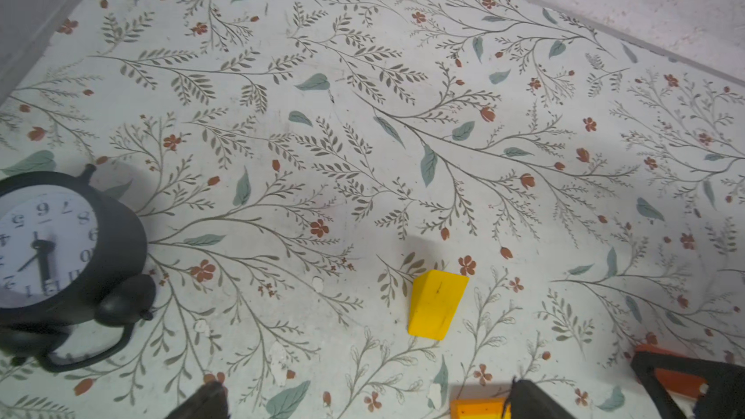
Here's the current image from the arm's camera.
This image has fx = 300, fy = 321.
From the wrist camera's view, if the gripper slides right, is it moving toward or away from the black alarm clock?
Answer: Away from
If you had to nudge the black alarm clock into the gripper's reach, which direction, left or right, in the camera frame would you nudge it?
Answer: Right
